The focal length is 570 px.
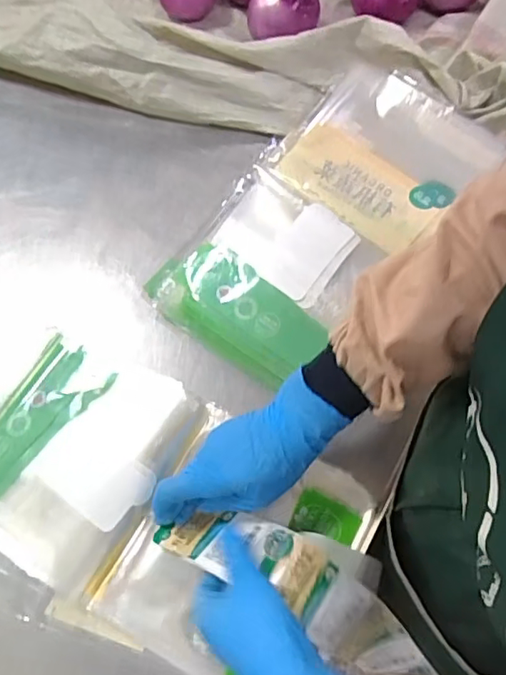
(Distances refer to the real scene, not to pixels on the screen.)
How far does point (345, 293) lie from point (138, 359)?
0.722 feet

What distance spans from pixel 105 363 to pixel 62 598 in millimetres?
217

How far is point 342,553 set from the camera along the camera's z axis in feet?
1.541

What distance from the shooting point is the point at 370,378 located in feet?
1.342

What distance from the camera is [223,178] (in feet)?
2.176

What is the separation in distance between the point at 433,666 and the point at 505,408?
344 millimetres

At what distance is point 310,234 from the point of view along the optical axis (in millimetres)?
601

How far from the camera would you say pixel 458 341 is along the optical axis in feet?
1.326

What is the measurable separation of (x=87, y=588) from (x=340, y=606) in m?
0.221

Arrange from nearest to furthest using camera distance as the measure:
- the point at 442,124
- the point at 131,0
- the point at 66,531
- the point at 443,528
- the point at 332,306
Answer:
the point at 443,528, the point at 66,531, the point at 332,306, the point at 442,124, the point at 131,0

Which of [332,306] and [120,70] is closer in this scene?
[332,306]

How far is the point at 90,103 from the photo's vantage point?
0.708 metres

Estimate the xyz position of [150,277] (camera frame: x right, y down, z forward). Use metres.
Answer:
(-0.109, -0.063, 0.626)

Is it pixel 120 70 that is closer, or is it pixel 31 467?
pixel 31 467

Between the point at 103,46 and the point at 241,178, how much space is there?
218 millimetres

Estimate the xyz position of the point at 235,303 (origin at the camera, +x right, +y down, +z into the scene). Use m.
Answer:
(-0.016, -0.033, 0.587)

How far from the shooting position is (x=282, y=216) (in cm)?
61.8

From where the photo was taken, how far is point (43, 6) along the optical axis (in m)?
0.688

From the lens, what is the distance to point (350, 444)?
550 mm

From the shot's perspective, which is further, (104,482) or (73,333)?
(73,333)

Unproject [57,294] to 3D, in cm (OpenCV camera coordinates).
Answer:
(-20.8, -4.3, 62.1)

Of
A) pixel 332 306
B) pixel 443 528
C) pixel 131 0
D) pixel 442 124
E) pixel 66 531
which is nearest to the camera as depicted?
pixel 443 528

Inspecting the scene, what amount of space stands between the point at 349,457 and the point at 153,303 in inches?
10.23
